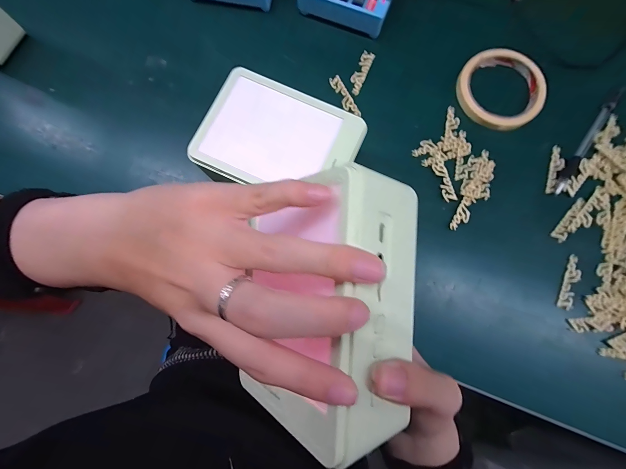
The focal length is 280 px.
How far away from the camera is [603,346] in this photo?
273 mm

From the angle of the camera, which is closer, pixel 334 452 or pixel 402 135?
pixel 334 452

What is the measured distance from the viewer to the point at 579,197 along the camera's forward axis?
0.978ft

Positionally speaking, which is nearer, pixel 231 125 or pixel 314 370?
pixel 314 370

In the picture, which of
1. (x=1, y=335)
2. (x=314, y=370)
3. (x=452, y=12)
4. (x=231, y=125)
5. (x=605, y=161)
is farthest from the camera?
(x=1, y=335)

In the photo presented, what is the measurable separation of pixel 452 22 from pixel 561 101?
17.2cm

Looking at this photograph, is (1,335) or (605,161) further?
(1,335)

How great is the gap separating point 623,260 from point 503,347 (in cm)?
15.4

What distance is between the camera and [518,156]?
1.004ft

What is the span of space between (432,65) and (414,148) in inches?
6.99

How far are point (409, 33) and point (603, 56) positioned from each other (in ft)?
0.76

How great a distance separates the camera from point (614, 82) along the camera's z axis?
32.0cm

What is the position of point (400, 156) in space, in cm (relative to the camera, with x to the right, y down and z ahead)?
(9.7, -8.7, 30.7)

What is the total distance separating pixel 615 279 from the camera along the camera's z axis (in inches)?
11.14

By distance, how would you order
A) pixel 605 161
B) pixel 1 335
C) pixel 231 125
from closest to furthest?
1. pixel 231 125
2. pixel 605 161
3. pixel 1 335

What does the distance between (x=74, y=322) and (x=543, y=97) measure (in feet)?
5.13

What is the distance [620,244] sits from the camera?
288 millimetres

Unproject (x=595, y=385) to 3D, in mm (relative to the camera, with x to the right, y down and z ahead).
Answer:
(279, 150, 274)

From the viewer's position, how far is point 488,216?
0.29 meters

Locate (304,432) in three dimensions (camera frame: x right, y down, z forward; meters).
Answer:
(-0.004, 0.097, 0.135)

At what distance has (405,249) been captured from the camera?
14.7cm

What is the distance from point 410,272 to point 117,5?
1.49 meters

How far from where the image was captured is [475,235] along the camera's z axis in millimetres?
289
